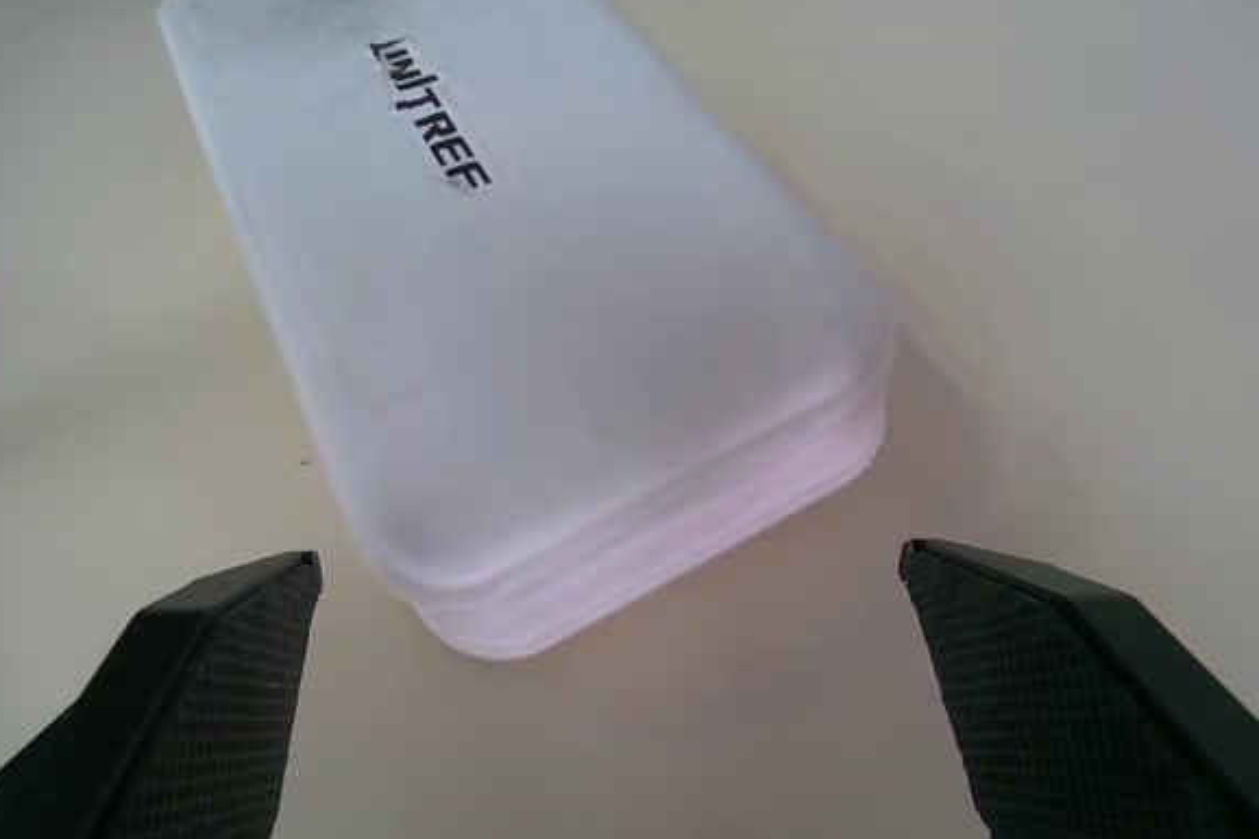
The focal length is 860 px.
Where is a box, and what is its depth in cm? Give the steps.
Location: (519, 280)
Opposite edges: (279, 343), (755, 160)
Size in pixels = √((755 - 279)² + (343 - 160)²) = 510 px
Actual size ≈ 8.3 cm
Depth = focal length · actual size / size in pixels = 860 · 8.3 / 510 = 14.0 cm
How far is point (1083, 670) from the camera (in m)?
0.068
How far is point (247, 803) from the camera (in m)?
0.077
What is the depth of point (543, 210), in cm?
14.1
